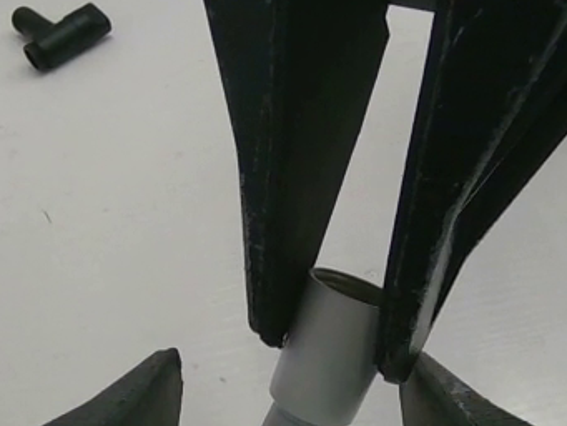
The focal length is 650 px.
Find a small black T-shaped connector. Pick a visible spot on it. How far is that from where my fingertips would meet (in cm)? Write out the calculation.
Where the fingertips would meet: pixel (287, 366), depth ≈ 14.9 cm
Small black T-shaped connector: pixel (67, 39), depth ≈ 47.2 cm
Ahead = object depth - fingertip depth = 47.2 - 14.9 = 32.3 cm
Right of the fingertips ≈ -16.4 cm
Down from the fingertips ≈ -20.1 cm
Distance = √(ahead² + right² + down²) = √(32.3² + (-16.4)² + (-20.1)²) = 41.4 cm
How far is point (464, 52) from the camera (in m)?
0.091
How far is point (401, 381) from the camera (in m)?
0.136
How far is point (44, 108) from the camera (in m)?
0.454
